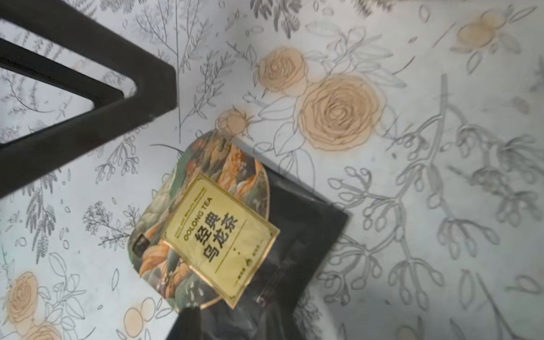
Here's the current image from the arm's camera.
Estimate the distance from the camera to pixel (189, 164). (Unit: metres) No need to be exact. Answer in JSON.
=> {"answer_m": 0.16}
For this image, is the camera closer to pixel (370, 150) or not, when compared with pixel (189, 319)? Answer in JSON.
=> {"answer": false}
Depth-wise, how much farther is pixel (279, 5) than pixel (134, 314), in metres? No need to be exact. Answer in JSON.
=> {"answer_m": 0.03}
For pixel (508, 285) and pixel (204, 156), which is farther from the camera? Answer in JSON.
=> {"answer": "pixel (204, 156)"}
I want to know how far pixel (189, 164) is from pixel (204, 156). (Unit: metres) No need to be exact. Answer in JSON.
=> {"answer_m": 0.01}
